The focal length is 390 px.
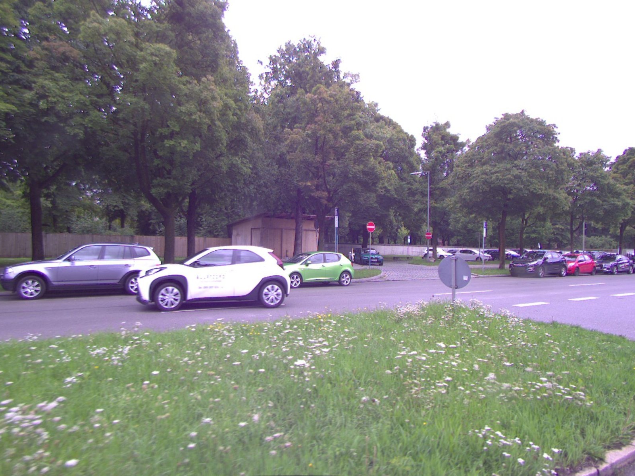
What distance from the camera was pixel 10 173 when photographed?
780 inches

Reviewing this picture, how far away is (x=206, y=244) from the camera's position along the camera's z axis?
35317 millimetres

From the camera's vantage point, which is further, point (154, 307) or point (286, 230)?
point (286, 230)

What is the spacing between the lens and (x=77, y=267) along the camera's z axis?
11.3 meters

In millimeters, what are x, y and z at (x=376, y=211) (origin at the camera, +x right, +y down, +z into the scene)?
(6471, -2855, 43812)

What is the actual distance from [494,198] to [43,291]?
88.5 feet

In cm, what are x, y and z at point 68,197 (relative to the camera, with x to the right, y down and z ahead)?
(-2936, -456, 4480)

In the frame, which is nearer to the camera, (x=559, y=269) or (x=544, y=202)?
(x=559, y=269)

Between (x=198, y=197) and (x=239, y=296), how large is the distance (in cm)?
1594

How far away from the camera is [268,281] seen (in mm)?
9536

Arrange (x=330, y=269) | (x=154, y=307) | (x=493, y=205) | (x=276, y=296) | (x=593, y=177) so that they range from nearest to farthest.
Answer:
1. (x=154, y=307)
2. (x=276, y=296)
3. (x=330, y=269)
4. (x=493, y=205)
5. (x=593, y=177)

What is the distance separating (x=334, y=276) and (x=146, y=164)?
9.32 metres

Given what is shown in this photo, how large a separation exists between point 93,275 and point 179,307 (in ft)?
14.5

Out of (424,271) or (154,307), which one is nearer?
(154,307)

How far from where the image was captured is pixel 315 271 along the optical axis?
1604 centimetres

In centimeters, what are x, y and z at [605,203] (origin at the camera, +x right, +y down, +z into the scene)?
(2181, -252, 3084)

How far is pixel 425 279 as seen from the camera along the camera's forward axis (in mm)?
19110

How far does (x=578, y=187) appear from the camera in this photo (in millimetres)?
31431

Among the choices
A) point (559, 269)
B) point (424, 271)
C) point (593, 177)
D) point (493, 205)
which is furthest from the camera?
point (593, 177)

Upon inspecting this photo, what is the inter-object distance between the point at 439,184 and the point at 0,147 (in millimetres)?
33411

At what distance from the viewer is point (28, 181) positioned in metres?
19.2

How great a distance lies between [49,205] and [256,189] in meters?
35.9

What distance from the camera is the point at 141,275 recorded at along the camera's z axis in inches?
482
